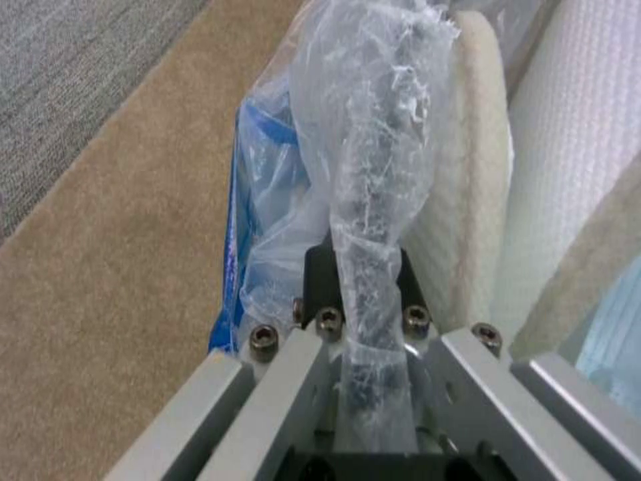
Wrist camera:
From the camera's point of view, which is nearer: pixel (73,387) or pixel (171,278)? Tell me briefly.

Looking at pixel (73,387) and pixel (171,278), the camera sits closer to pixel (73,387).

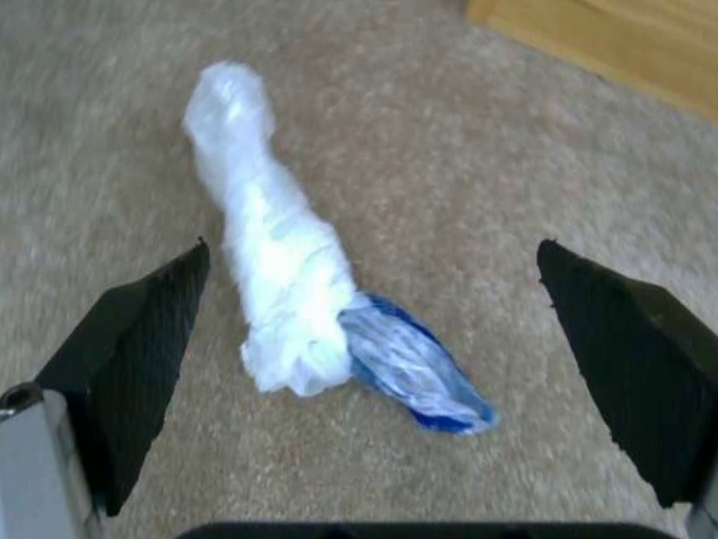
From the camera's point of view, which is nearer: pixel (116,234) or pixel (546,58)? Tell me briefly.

Looking at pixel (116,234) and pixel (546,58), the camera sits closer to pixel (116,234).

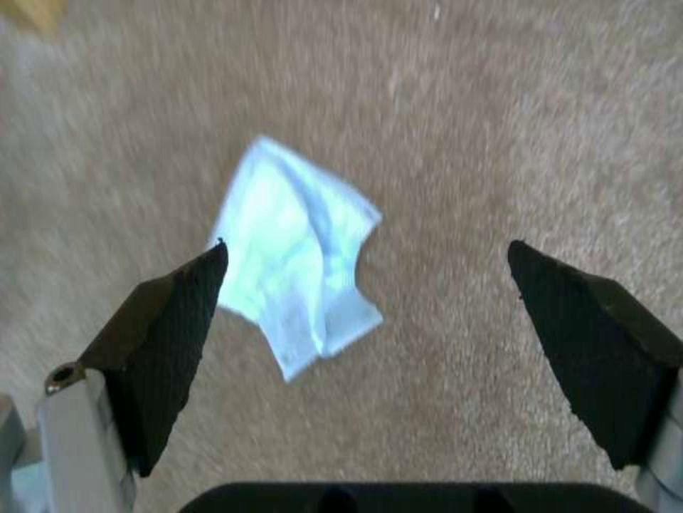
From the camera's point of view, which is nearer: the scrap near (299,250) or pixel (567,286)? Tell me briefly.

Looking at the scrap near (299,250) and pixel (567,286), the camera sits closer to pixel (567,286).

